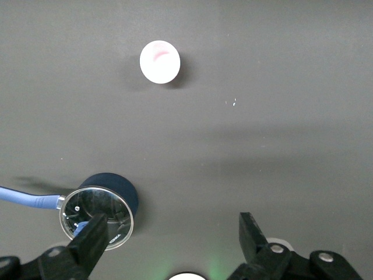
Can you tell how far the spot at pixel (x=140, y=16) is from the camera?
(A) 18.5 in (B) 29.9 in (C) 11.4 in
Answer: (A) 18.5 in
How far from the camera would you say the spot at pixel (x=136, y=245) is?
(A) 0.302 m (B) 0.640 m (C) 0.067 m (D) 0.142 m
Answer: (B) 0.640 m
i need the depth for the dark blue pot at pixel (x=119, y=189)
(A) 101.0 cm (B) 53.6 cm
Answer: (B) 53.6 cm
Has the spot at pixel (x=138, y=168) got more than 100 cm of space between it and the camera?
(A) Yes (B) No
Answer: (B) No
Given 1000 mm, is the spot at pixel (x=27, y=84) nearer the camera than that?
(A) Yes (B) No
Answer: (A) Yes
